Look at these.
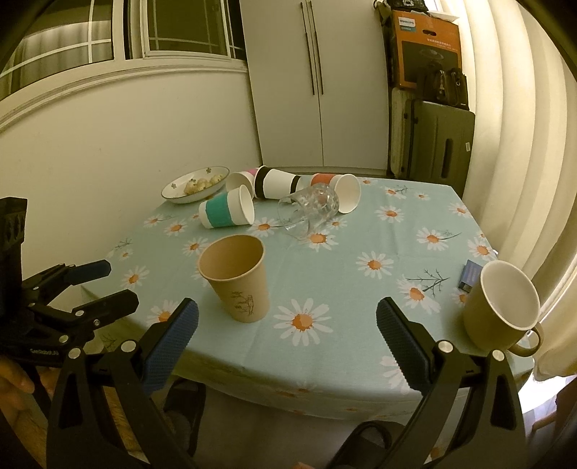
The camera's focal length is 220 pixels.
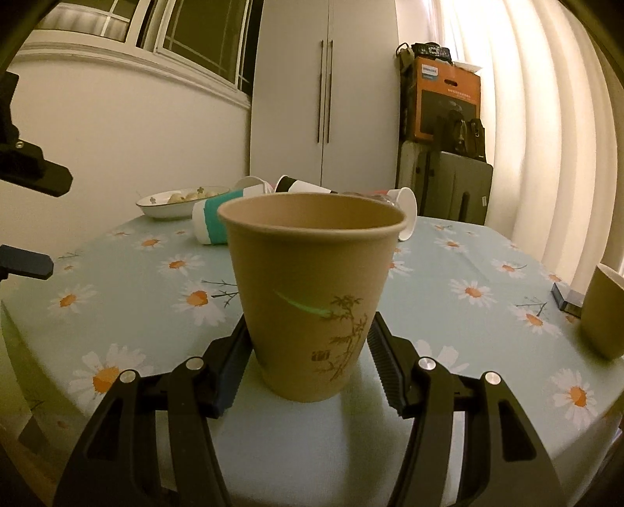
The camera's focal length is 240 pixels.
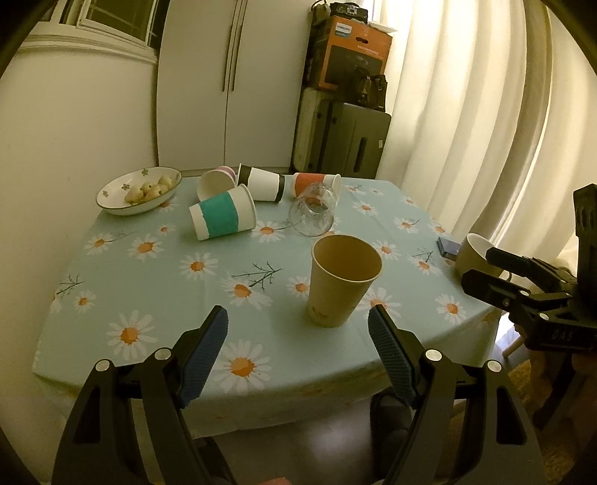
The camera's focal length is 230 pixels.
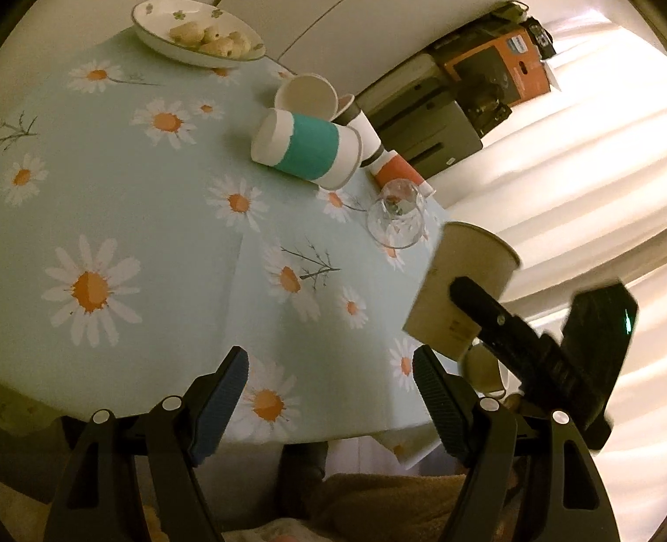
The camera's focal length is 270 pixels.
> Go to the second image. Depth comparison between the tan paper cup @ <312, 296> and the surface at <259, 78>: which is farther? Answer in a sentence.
Ranking the tan paper cup @ <312, 296> and the surface at <259, 78> by depth, the farther comes out as the surface at <259, 78>.
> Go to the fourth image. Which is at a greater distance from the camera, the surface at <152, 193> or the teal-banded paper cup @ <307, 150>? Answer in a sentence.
Of the two, the surface at <152, 193> and the teal-banded paper cup @ <307, 150>, the farther is the teal-banded paper cup @ <307, 150>.
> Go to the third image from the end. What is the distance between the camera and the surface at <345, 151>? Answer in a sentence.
The camera's distance to the surface at <345, 151> comes out to 144.6 cm.
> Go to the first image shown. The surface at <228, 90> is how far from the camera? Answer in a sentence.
The surface at <228, 90> lies at roughly 119.0 cm from the camera.
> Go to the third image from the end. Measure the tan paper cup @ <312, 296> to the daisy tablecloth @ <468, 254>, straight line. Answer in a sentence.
The estimated distance from the daisy tablecloth @ <468, 254> to the tan paper cup @ <312, 296> is 32.3 cm.
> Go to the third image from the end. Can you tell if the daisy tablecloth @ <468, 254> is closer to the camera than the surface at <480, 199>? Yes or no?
Yes.
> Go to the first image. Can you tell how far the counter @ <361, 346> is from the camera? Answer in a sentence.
Relative to the camera, the counter @ <361, 346> sits at a depth of 20.4 cm.
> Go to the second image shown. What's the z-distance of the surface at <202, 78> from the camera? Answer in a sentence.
From the lens, the surface at <202, 78> is about 80.6 cm away.
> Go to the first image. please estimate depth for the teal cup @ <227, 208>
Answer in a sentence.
The teal cup @ <227, 208> has a depth from the camera of 37.7 cm.
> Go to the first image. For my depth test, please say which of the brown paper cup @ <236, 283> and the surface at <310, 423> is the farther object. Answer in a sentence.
Of the brown paper cup @ <236, 283> and the surface at <310, 423>, the one farther from the camera is the surface at <310, 423>.
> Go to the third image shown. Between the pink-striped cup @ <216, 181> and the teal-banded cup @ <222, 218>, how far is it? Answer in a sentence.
The estimated distance from the pink-striped cup @ <216, 181> to the teal-banded cup @ <222, 218> is 11.4 cm.
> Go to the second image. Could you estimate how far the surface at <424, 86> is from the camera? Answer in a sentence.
From where the picture was taken, the surface at <424, 86> is about 95.7 cm away.
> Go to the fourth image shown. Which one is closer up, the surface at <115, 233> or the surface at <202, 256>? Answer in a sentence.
Comparing the surface at <115, 233> with the surface at <202, 256>, the nearer to the camera is the surface at <115, 233>.
